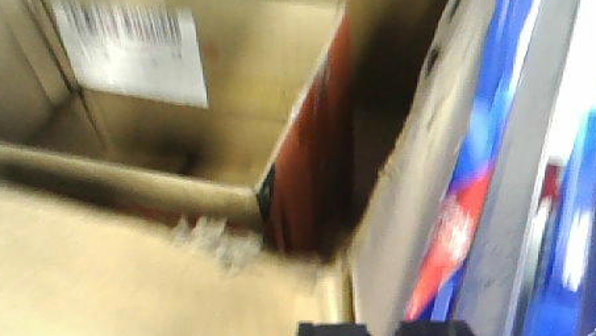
The distance from the camera to the barcode label is 441 mm.
The width of the barcode label is 98 mm.
From the lens, the open box is about 241 mm away.
